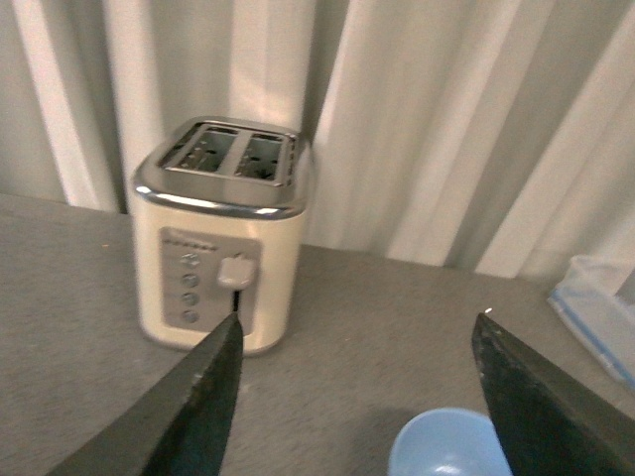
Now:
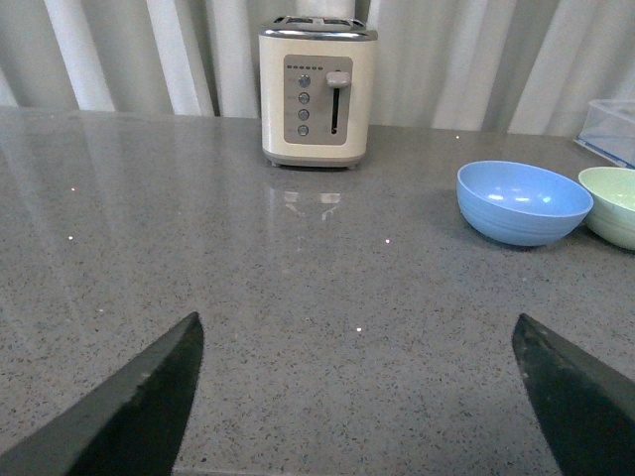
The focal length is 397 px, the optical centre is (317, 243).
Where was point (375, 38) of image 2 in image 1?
[303, 209]
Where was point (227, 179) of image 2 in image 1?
[75, 369]
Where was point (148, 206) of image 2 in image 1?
out of view
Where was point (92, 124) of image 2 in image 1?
out of view
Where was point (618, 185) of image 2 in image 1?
hidden
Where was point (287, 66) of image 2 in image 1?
[165, 241]
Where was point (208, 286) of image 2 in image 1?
out of view
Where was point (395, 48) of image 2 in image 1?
[348, 168]
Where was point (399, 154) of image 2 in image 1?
[336, 312]
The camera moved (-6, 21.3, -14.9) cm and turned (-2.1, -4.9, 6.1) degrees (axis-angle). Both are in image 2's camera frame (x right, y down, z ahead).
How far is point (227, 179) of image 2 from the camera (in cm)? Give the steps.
Match in image 1: (75, 369)
Lens distortion: small
Without the rotation = (75, 369) rotated by (2.1, 4.9, -6.1) degrees = (135, 370)
Parallax in y = 370 - 179 = 191 px
Pixels from centre = 370 - 243 = 127 px
Depth = (focal length * move down - pixels from centre * move ahead) / parallax = (397 * 21.3 - 127 * (-14.9)) / 191 = (8456.1 - (-1892.3)) / 191 = 10348.4 / 191 = 54.2 cm
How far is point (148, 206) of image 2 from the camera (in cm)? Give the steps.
Match in image 1: out of view, so can't triangulate
Depth by eye: about 46.6 cm
